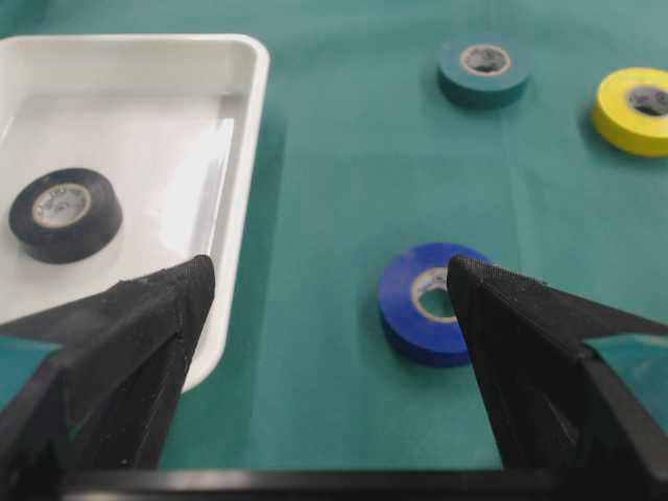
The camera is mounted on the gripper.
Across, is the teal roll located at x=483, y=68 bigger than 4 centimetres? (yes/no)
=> yes
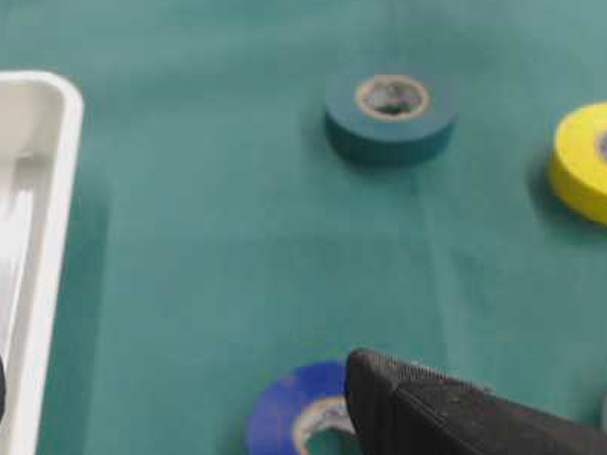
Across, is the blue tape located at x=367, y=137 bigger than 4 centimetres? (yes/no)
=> yes
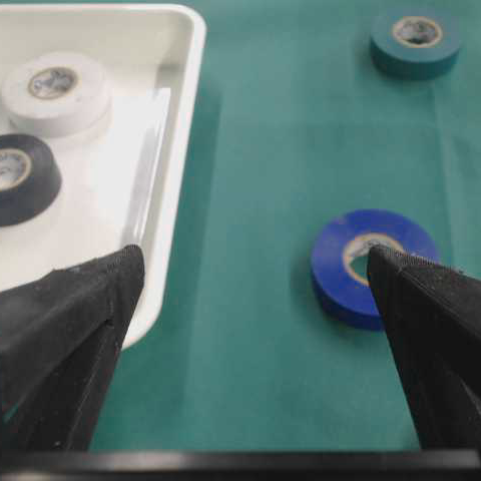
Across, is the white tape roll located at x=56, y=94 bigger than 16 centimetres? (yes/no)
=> no
